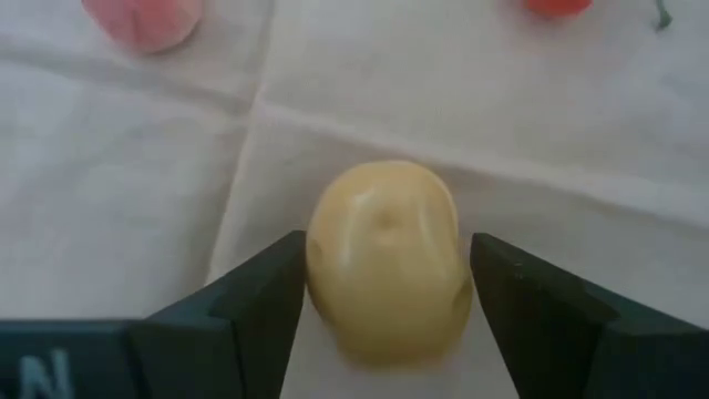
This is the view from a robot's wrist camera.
- If I want the jaws centered on the tan potato at 386,257 vertically in the wrist view, how far up or down do I go? Report lengths in m.
- About 0.011 metres up.
